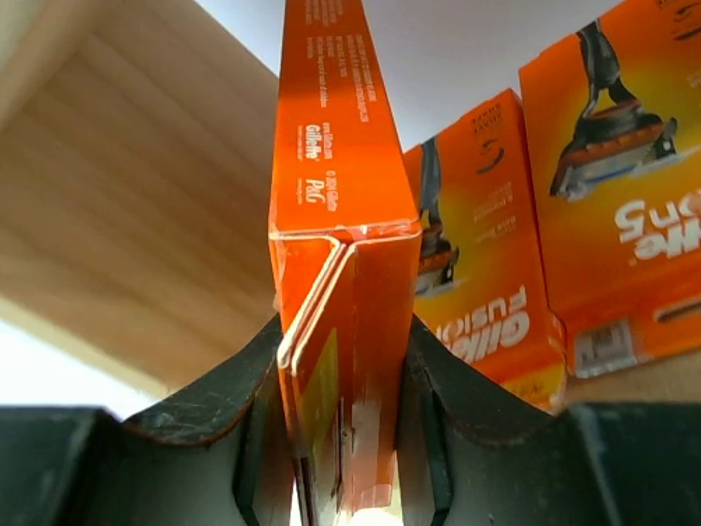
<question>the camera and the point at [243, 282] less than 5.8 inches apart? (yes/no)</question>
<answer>No.</answer>
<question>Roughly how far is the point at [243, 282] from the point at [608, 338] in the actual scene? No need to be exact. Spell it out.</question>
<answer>Six inches.</answer>
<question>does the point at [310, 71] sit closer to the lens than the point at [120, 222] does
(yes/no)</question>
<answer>Yes.</answer>
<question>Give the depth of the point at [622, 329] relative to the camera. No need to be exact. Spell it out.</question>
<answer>Seven inches.</answer>
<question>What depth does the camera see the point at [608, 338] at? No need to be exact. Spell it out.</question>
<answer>Seven inches.</answer>
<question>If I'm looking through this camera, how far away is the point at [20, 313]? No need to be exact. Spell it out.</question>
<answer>Seven inches.</answer>
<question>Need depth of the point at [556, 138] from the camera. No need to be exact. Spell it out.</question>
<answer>Ten inches.</answer>
